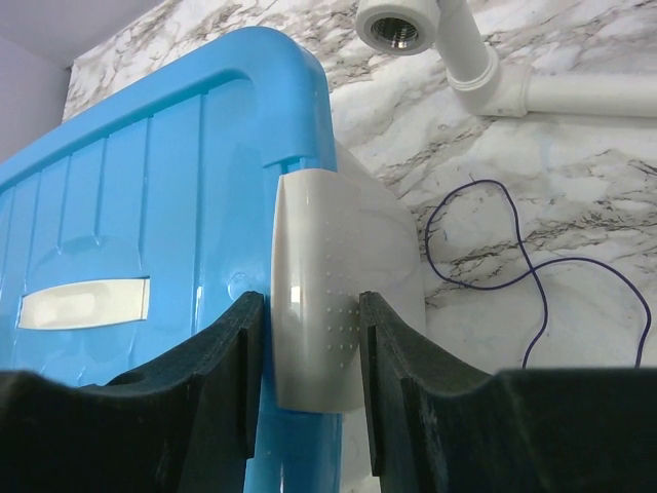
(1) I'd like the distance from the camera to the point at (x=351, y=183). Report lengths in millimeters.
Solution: About 150 millimeters from the camera.
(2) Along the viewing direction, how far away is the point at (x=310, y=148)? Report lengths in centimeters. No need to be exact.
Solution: Roughly 15 centimeters from the viewpoint.
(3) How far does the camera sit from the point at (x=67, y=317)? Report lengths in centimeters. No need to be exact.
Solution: Approximately 22 centimeters.
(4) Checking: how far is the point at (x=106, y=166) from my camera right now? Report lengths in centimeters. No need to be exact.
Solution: Roughly 23 centimeters from the viewpoint.
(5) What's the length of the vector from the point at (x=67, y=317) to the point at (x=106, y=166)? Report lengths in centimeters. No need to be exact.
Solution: Roughly 9 centimeters.
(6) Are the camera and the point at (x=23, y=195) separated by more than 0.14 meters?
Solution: yes
